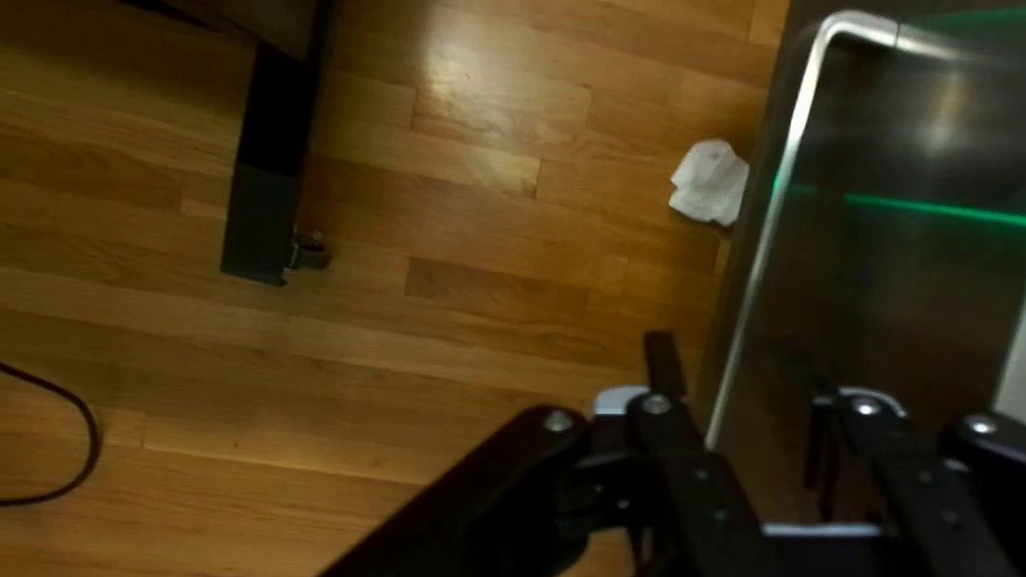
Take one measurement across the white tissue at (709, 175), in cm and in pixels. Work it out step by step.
Actual span ≈ 12.1 cm
Edges: (698, 220), (718, 140)
Span in the image = √((718 - 698)² + (220 - 140)²) = 82 px
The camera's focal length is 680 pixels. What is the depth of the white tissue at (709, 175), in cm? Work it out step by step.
Distance from the camera = focal length · actual span / span in the image = 680 · 12.1 / 82 = 100.3 cm
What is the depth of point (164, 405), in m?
0.957
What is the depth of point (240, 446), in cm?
98.3
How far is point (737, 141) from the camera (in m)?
1.014
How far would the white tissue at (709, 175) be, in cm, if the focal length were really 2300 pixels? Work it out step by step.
Distance from the camera = focal length · actual span / span in the image = 2300 · 12.1 / 82 = 339.4 cm
